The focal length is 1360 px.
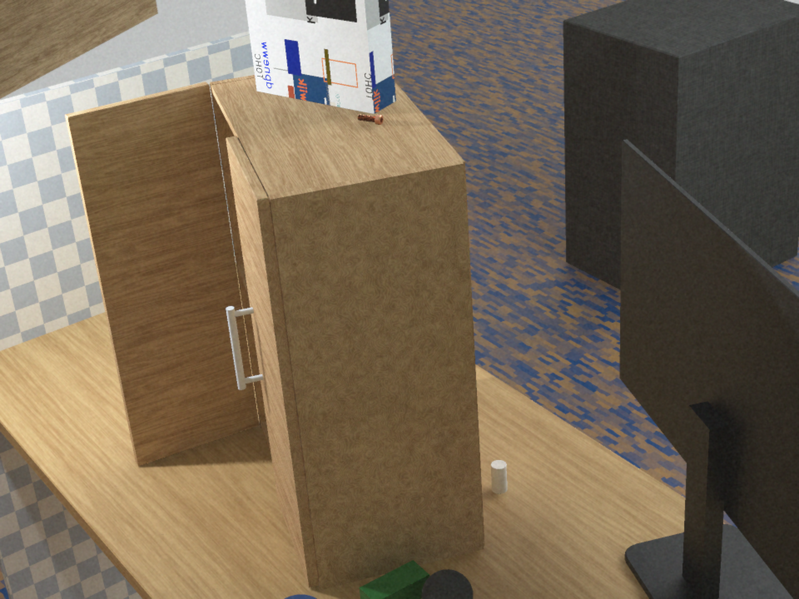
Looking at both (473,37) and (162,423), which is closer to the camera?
(162,423)

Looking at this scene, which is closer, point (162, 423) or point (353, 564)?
point (353, 564)

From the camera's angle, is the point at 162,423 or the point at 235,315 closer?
the point at 235,315

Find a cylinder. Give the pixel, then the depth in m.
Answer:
(498,477), 1.973 m

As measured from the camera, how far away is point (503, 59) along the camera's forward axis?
245.69 inches

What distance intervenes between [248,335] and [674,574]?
2.405 ft

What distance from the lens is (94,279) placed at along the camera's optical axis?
2.514m

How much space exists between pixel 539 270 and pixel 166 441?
2500 mm

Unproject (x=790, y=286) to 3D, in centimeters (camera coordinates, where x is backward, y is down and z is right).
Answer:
(-141.7, -1.3, 40.6)

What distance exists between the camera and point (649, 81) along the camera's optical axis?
12.693ft

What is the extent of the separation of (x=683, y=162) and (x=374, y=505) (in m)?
2.377

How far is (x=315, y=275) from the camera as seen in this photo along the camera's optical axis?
1.613 m

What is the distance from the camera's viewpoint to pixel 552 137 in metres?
5.409

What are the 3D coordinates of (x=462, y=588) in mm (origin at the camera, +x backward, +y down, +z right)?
(-1734, 368, 80)

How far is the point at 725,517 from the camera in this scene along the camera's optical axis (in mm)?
3300

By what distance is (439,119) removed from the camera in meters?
5.662

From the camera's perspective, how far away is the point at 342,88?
5.806ft

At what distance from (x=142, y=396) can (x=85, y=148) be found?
0.409 m
